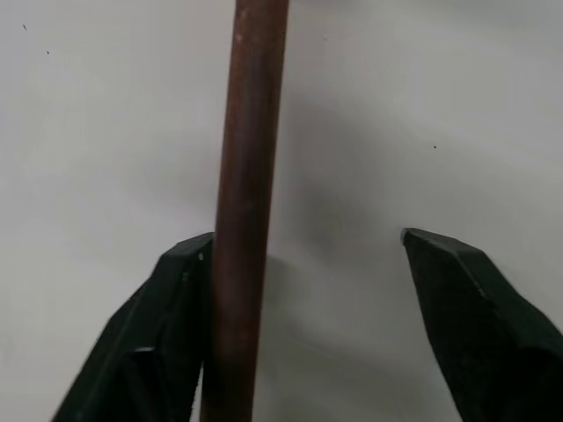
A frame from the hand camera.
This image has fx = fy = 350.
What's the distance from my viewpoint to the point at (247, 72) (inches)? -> Its depth is about 2.9 inches.
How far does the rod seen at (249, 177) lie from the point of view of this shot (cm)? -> About 7.3 centimetres.
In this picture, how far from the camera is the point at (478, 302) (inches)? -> That's 2.6 inches.
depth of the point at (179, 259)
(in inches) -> The camera is 2.9 inches from the point at (179, 259).
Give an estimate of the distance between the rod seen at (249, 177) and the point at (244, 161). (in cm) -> It's about 0.3 centimetres.
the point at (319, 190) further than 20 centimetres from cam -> nope
